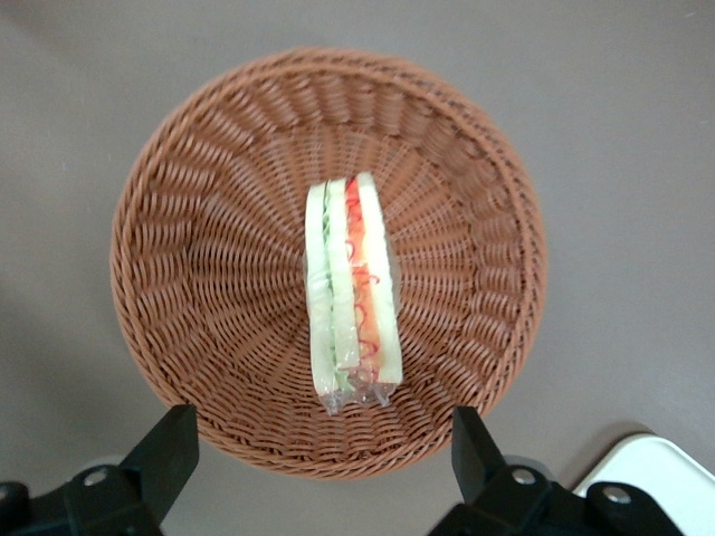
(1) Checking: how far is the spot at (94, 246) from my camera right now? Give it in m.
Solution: ~0.339 m
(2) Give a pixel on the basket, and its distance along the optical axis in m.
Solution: (202, 190), 0.317 m
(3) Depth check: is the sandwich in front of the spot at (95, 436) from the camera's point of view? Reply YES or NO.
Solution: YES
